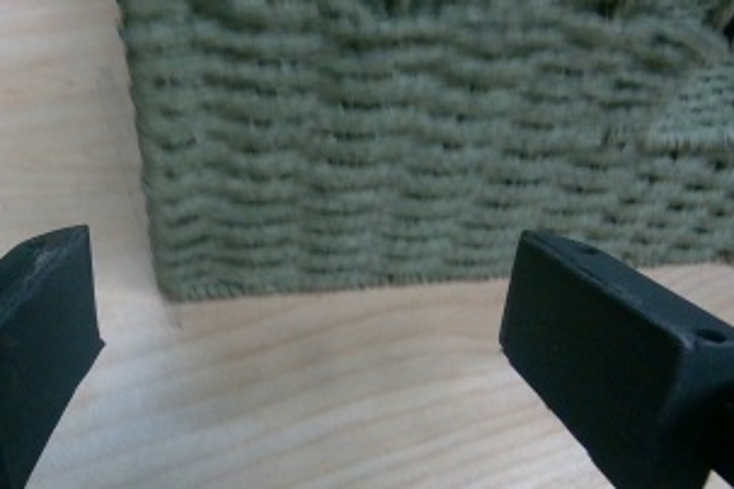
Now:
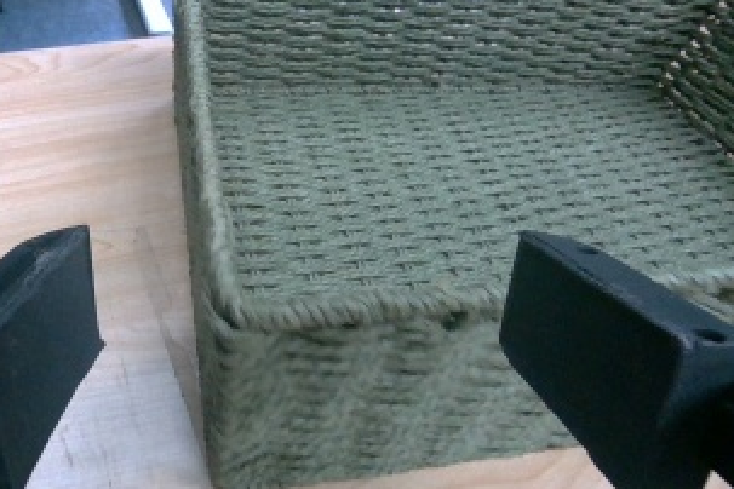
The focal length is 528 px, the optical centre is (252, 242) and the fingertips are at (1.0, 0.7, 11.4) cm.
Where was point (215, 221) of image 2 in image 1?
out of view
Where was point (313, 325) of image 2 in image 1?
out of view
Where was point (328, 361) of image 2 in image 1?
[249, 65]
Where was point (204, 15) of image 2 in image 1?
out of view
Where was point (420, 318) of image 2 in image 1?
out of view
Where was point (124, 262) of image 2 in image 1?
[87, 98]
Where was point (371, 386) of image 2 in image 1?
[309, 126]
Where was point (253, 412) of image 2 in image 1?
[178, 151]
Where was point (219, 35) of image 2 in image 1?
out of view
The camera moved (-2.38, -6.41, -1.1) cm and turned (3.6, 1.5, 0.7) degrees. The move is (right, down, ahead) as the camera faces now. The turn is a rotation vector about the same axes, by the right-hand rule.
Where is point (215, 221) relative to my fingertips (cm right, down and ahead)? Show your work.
Match in image 1: out of view, so can't triangulate
Depth by eye: about 13.1 cm
Right of the camera = (x - centre x) * depth / focal length = (215 - 252) * 13.1 / 528 = -0.9 cm
Down from the camera = (y - centre y) * depth / focal length = (221 - 242) * 13.1 / 528 = -0.5 cm
From the fingertips = (right, down, depth) - fingertips = (-0.9, -0.5, 13.1) - (1.0, 0.7, 11.4) = (-1.9, -1.2, 1.7) cm
Between the fingers? no
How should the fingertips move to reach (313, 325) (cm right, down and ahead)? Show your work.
Match in image 1: out of view, so can't triangulate
Depth by eye: about 12.0 cm
Right of the camera = (x - centre x) * depth / focal length = (313 - 252) * 12.0 / 528 = 1.4 cm
Down from the camera = (y - centre y) * depth / focal length = (325 - 242) * 12.0 / 528 = 1.9 cm
From the fingertips = (right, down, depth) - fingertips = (1.4, 1.9, 12.0) - (1.0, 0.7, 11.4) = (0.4, 1.2, 0.6) cm
Between the fingers? maybe
